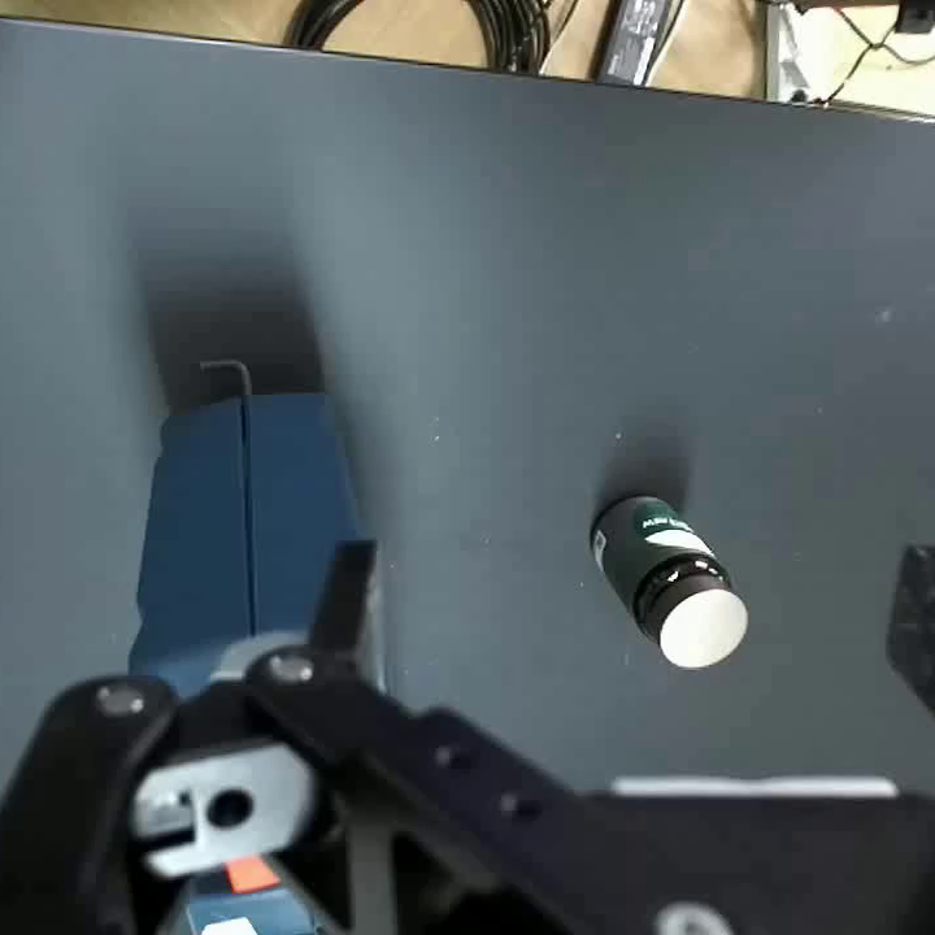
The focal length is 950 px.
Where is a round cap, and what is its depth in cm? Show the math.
Position in the image: (704, 625)
Opposite edges: (662, 651), (744, 605)
Span in the image = sqrt((744 - 662)^2 + (651 - 605)^2) = 94 px
Real span ≈ 5.5 cm
Distance from the camera = focal length * real span / span in the image = 950 * 5.5 / 94 = 55.6 cm
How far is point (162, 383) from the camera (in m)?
0.548
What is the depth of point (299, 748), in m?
0.103
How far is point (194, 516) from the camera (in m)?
0.449
